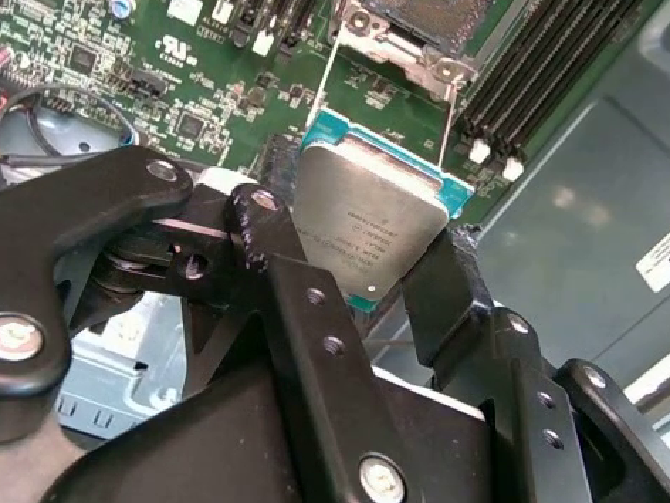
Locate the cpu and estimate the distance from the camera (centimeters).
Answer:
(374, 209), 14.2 centimeters

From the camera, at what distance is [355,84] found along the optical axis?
27.0cm

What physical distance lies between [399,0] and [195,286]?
186mm

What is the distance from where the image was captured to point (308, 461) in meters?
0.07

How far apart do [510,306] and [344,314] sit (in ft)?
0.64

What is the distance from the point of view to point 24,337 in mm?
62

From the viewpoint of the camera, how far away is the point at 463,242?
0.14 m

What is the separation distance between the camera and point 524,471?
78 mm

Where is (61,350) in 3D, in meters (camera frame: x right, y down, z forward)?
(-0.031, 0.011, 0.063)

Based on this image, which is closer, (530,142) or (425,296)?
(425,296)

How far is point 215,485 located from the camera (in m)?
0.06

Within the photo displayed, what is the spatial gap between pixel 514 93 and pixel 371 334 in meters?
0.18

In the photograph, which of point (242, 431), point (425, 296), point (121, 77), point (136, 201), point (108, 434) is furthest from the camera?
point (108, 434)

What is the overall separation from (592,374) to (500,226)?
7.72 inches

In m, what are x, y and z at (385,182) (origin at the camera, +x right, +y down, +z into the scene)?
(0.012, -0.017, 0.137)

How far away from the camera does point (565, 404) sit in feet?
0.32

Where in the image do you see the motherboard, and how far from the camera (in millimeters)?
(155,31), 256 millimeters

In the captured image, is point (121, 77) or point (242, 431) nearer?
point (242, 431)

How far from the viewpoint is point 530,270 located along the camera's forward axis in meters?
0.26
